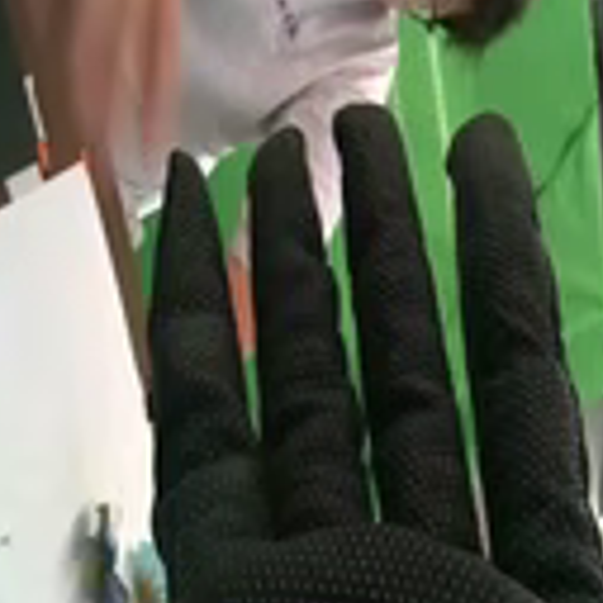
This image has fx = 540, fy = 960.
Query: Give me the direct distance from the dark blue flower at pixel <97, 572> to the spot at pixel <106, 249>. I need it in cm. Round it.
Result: Roughly 16 cm in a straight line.
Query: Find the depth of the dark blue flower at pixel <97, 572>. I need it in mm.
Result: It's about 357 mm away.
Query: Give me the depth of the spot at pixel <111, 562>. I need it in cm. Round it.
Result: The depth is 34 cm.
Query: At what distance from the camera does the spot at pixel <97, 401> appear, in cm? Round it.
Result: 40 cm from the camera.
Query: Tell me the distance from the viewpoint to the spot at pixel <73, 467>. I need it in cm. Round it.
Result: It's about 35 cm away.
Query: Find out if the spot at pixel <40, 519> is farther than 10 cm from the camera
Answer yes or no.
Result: Yes.
